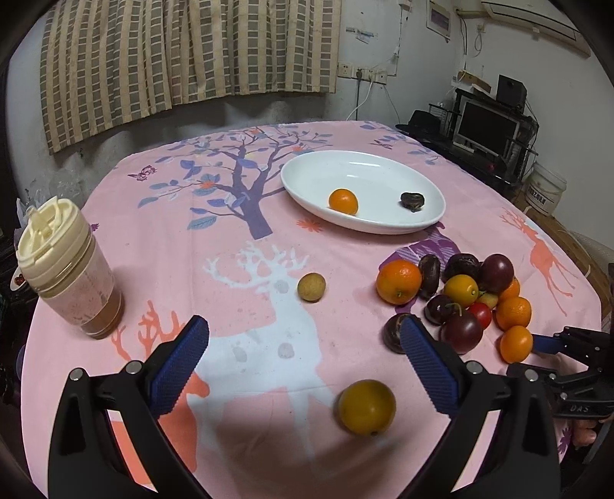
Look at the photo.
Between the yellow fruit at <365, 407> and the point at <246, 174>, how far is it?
0.392 m or so.
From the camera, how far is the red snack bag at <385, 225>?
No red snack bag in view, so I can't say.
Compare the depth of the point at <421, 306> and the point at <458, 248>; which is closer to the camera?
The point at <421, 306> is nearer.
